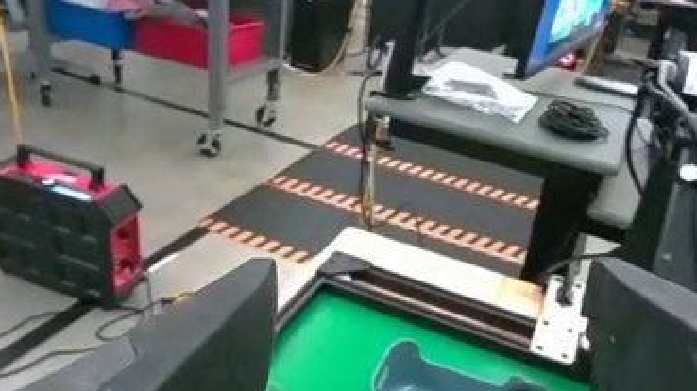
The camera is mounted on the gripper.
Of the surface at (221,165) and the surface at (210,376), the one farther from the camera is the surface at (221,165).
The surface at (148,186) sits 2.88 m from the camera.
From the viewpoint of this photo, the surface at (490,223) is 2.79 m away.
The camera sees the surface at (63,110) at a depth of 3.56 m.
